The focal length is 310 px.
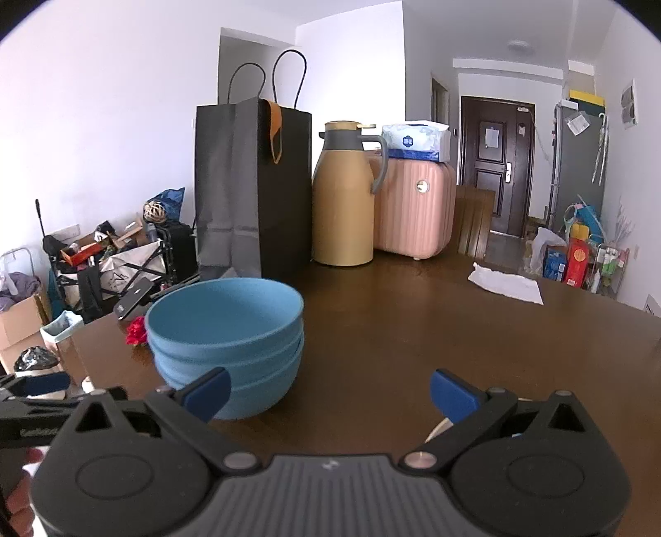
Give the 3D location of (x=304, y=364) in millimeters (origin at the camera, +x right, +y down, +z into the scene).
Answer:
(-32, 80, 371)

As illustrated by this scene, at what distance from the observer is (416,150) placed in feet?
1.950

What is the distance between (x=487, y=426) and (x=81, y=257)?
224.9cm

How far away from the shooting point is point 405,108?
2489mm

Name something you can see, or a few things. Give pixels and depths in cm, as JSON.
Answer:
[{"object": "pink case", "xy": [413, 207], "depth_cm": 65.5}, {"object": "table", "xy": [413, 330], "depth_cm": 43.9}, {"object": "tan thermos jug", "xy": [345, 198], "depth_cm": 61.2}]

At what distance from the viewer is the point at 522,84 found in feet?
10.408

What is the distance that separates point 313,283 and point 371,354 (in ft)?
0.795

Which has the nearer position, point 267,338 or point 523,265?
point 267,338

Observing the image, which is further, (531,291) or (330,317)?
(531,291)

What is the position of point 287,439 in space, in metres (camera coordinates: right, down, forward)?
(-0.040, 0.132, 0.266)

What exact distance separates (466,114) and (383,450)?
531.9 centimetres

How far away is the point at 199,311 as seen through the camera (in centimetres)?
33.0

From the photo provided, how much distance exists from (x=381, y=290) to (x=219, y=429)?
15.12 inches

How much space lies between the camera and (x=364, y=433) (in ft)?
0.894

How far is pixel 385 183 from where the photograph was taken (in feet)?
2.211

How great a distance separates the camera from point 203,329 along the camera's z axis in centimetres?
33.6

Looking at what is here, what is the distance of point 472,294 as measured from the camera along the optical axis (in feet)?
1.798

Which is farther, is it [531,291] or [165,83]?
[165,83]
